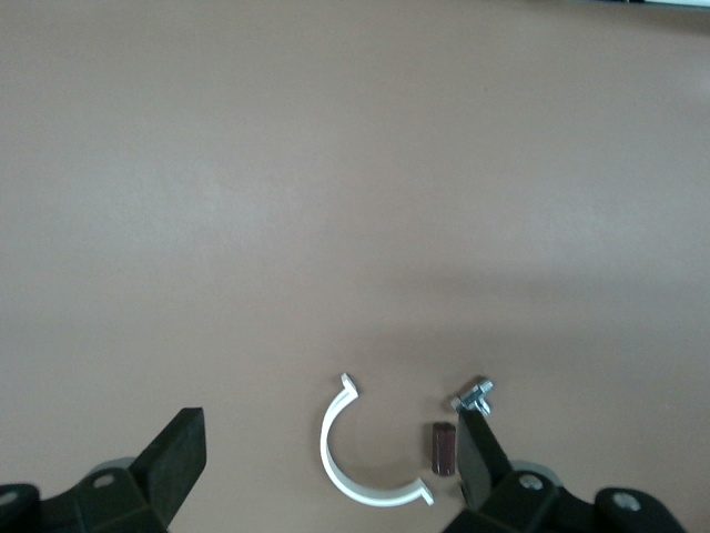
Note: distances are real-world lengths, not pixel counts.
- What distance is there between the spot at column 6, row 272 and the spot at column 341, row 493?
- 20.1 in.
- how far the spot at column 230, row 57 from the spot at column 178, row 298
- 12.0 in.
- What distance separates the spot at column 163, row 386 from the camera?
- 21.7 in.
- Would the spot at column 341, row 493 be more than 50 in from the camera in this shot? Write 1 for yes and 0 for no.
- 0
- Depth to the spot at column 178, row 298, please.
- 21.4 in.
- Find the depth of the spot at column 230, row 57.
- 20.7 in.
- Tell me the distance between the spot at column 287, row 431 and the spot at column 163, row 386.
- 6.7 in.
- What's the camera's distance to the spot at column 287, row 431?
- 22.0 in.
